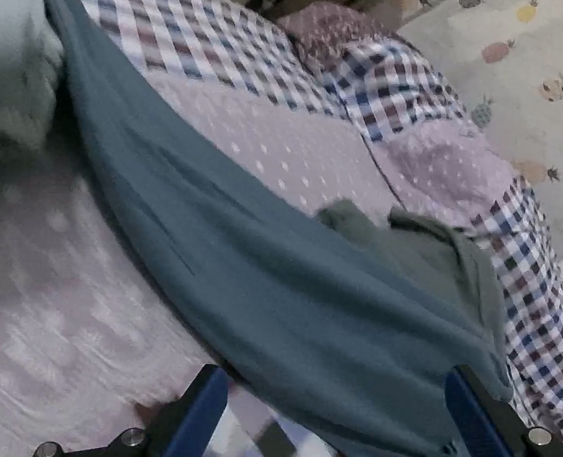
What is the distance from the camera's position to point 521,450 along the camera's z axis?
4.7 cm

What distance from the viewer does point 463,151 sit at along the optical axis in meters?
0.59

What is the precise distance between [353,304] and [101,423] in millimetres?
171

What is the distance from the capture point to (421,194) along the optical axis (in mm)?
613

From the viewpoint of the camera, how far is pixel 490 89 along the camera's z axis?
908 millimetres

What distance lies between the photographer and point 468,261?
0.33 m

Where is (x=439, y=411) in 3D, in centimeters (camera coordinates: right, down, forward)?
(11.5, 13.3, 19.6)

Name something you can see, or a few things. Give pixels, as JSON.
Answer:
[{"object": "grey-green garment", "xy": [420, 253]}]

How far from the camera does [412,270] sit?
28.5 cm

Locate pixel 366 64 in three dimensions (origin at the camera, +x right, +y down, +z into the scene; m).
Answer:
(0.161, -0.350, 0.614)

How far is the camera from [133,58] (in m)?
0.24

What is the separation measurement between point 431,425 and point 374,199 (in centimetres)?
35.1

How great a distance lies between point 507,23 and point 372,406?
1319 millimetres

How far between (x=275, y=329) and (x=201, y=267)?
54 mm

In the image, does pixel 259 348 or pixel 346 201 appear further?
pixel 346 201

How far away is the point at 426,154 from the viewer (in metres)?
0.60

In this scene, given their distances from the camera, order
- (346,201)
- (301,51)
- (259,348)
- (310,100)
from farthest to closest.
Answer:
(301,51) > (310,100) > (346,201) > (259,348)

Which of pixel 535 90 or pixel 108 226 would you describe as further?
pixel 535 90
